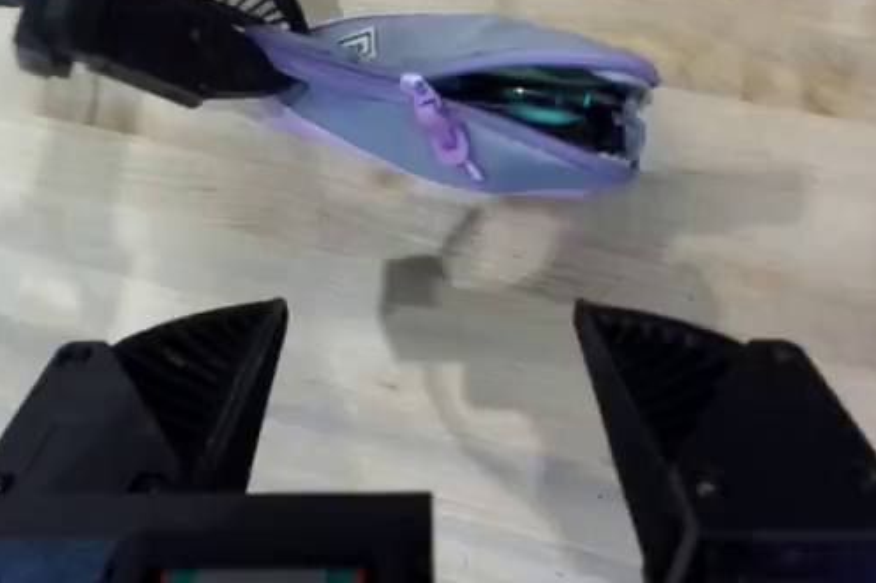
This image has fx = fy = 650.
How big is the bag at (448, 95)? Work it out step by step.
Actual size ≈ 19.3 cm
Endpoints: (270, 60), (643, 134)
Size in the image = √((643 - 270)² + (134 - 60)²) = 380 px
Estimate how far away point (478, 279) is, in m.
0.40
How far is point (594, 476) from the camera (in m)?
0.39
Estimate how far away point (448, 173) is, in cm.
34.0
